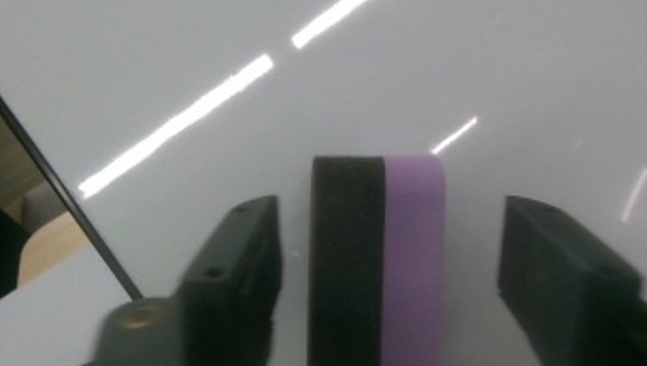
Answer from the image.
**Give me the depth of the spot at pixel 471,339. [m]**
Around 0.144 metres

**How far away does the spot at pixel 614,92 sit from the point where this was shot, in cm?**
Around 14.6 centimetres

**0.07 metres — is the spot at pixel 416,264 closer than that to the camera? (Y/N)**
N

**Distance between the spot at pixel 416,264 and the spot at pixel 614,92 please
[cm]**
Around 10.0 centimetres

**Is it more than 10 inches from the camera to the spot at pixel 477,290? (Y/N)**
N

